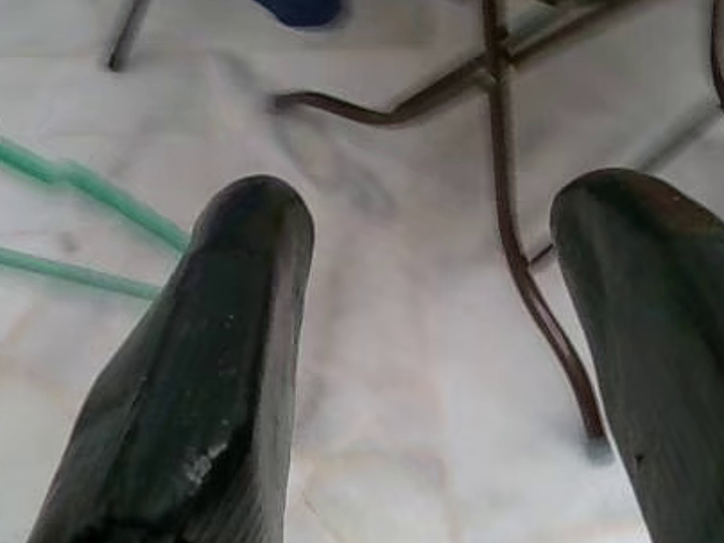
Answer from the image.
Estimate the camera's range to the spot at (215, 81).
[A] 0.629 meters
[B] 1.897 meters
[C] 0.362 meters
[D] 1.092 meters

[D]

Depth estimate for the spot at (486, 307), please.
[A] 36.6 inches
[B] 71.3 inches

[A]

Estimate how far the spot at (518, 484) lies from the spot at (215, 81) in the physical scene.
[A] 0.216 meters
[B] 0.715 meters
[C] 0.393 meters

[B]

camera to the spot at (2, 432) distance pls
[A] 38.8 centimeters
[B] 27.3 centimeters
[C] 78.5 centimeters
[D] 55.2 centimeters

[C]

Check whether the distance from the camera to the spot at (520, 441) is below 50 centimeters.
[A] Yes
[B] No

[B]

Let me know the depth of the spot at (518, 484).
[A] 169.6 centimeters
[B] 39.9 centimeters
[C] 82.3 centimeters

[C]

